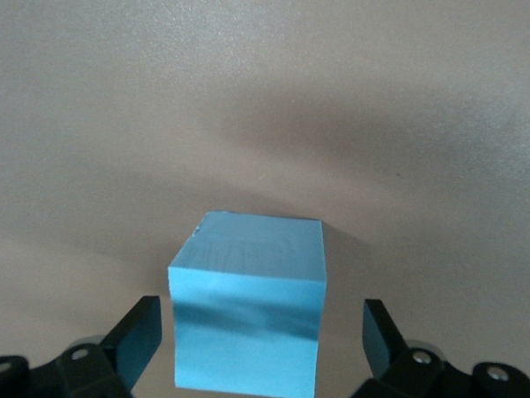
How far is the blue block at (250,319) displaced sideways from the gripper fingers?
0.2 centimetres left
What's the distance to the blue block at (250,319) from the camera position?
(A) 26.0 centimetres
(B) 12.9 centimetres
B
